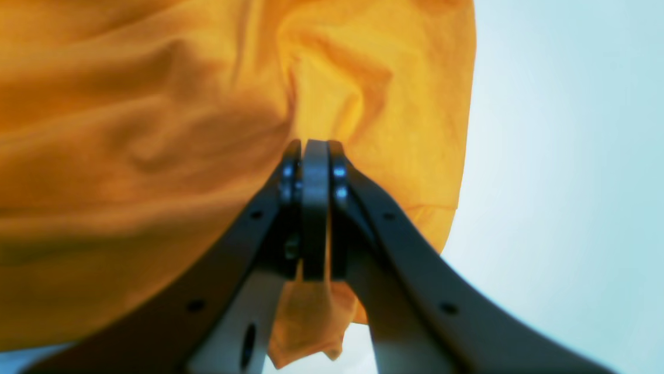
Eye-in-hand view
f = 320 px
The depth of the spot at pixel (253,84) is 162 mm.
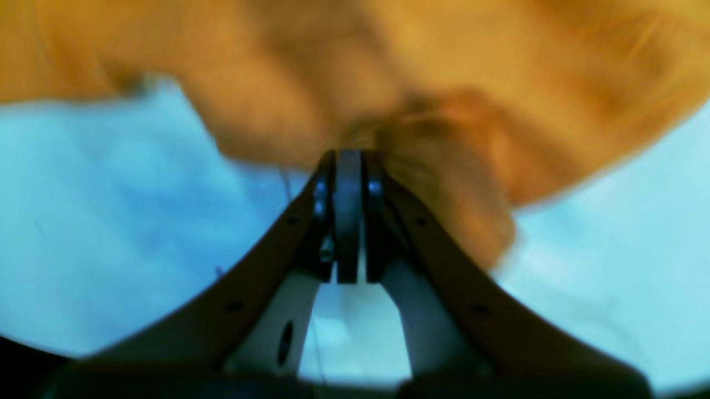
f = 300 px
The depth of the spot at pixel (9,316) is 188 mm.
